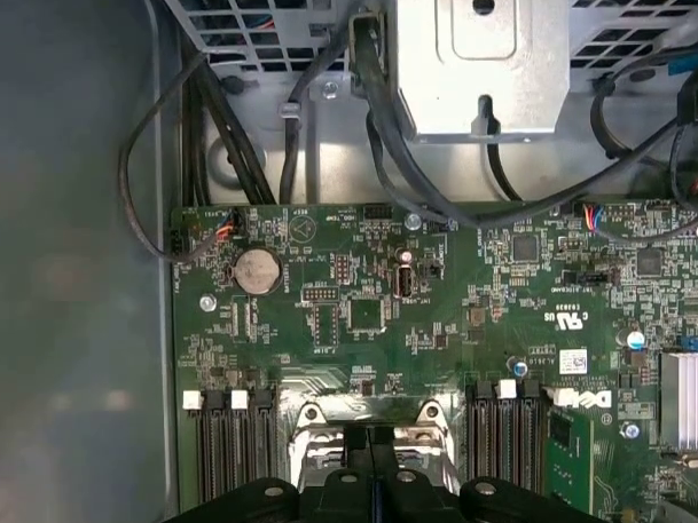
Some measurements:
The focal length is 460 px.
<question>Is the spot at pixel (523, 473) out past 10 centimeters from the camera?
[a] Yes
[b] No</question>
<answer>a</answer>
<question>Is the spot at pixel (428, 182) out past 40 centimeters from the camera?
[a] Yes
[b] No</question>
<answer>b</answer>
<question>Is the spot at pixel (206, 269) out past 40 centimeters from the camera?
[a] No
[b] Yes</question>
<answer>a</answer>
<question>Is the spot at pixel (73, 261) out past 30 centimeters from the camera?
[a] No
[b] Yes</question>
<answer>a</answer>
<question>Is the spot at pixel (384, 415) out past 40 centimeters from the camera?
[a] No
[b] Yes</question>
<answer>a</answer>
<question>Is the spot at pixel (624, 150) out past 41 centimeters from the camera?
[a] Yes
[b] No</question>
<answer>b</answer>
